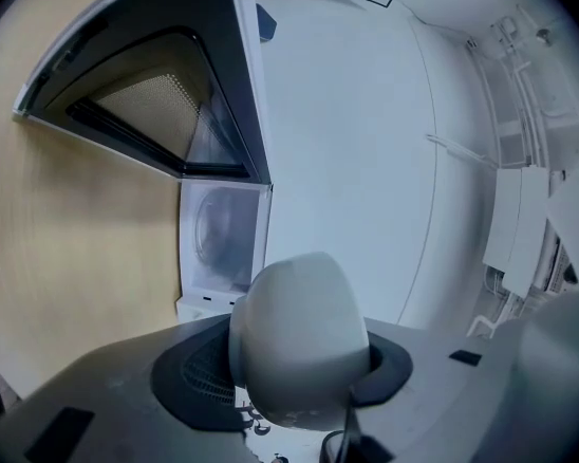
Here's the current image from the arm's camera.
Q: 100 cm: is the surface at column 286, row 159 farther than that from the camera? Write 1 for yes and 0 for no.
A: 0
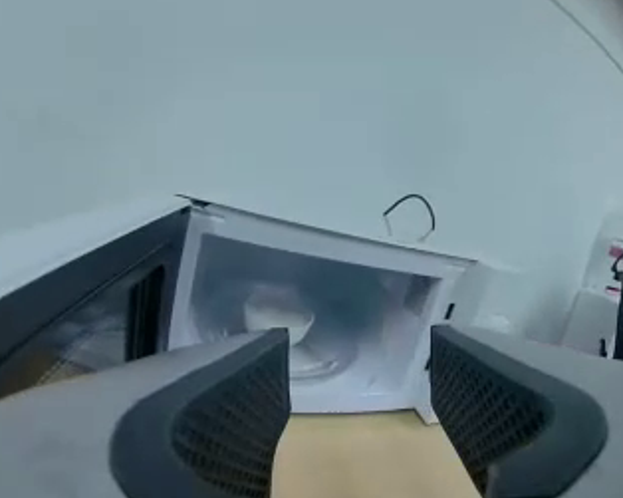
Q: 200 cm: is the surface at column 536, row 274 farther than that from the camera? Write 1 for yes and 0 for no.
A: 0
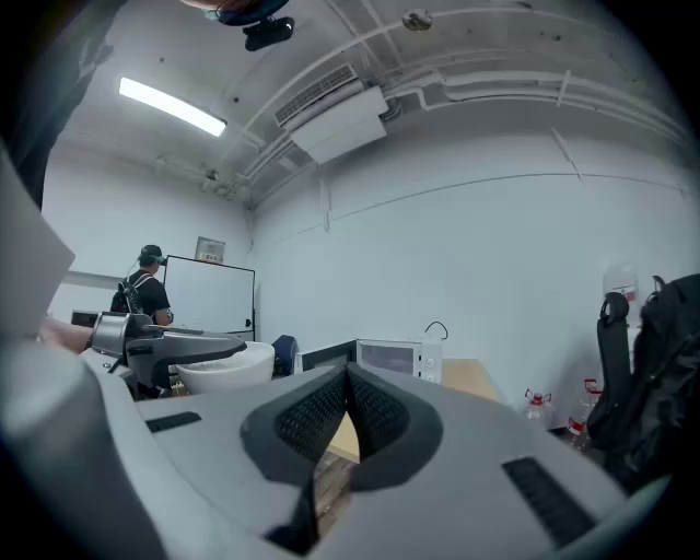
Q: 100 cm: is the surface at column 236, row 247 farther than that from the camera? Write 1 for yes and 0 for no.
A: 1
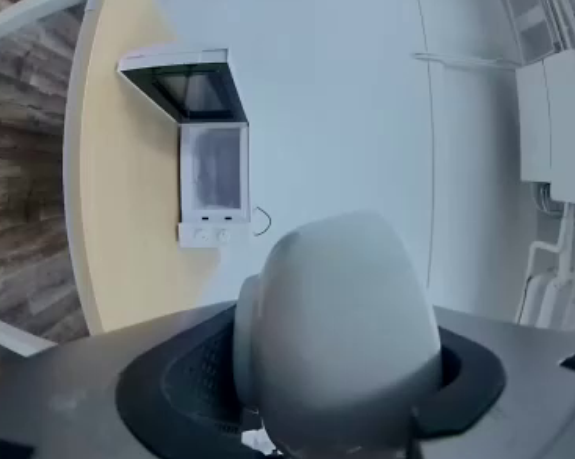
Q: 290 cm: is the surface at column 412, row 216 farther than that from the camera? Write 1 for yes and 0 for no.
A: 0
